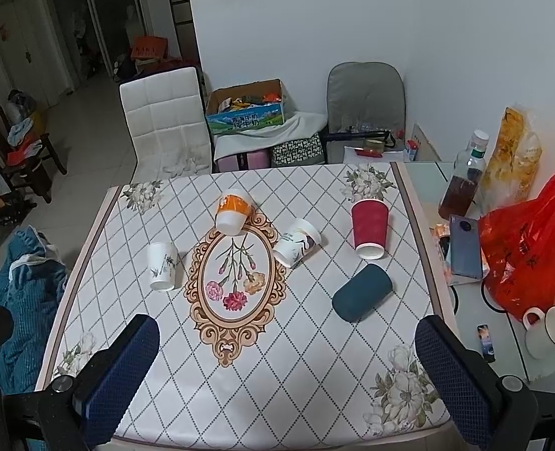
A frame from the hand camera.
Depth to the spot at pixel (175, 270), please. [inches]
26.0 in

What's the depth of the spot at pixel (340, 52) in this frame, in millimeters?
1298 mm

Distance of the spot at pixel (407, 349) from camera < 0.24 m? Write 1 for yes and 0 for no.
0

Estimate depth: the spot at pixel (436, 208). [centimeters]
73.1 cm

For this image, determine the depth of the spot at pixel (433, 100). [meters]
1.095 m

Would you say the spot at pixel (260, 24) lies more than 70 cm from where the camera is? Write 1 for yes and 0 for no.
1

